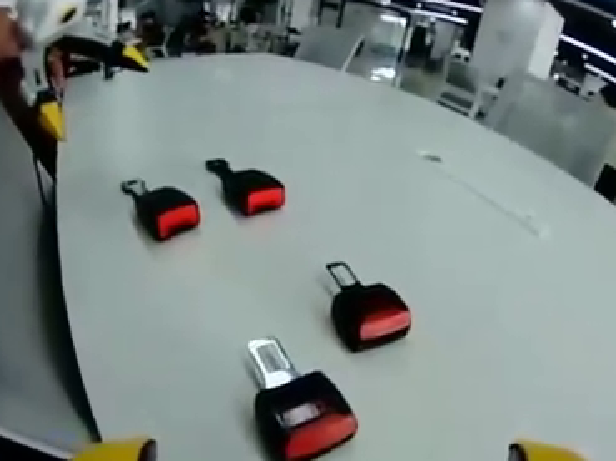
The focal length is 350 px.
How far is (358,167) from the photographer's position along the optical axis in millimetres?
532

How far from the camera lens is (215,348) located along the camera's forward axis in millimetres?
231

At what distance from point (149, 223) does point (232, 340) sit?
0.520ft

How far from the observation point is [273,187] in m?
0.375

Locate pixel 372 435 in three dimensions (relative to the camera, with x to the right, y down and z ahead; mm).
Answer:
(40, 126, 190)

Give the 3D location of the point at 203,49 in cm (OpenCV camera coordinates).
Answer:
(-158.2, -286.8, 477.2)

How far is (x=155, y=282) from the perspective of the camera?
27.9cm

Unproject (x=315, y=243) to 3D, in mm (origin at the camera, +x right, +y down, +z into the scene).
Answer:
(7, 13, 350)

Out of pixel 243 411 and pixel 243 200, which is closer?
pixel 243 411

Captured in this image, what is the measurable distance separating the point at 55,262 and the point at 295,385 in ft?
0.981

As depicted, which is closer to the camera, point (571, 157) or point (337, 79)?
point (571, 157)

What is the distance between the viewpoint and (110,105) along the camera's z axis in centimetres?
77.3

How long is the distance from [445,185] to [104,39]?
53.1 cm

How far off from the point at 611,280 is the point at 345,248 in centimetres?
45.1

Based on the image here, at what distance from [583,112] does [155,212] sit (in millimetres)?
1257

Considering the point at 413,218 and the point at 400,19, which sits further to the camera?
the point at 400,19

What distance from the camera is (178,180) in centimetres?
43.2

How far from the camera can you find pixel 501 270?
36.0cm

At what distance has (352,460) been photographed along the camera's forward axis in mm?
174

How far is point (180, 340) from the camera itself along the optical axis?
0.764 feet

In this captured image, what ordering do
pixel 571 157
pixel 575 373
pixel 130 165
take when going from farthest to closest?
pixel 571 157 → pixel 130 165 → pixel 575 373

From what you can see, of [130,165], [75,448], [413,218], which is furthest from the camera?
[130,165]

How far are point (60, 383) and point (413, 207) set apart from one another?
1.417 ft
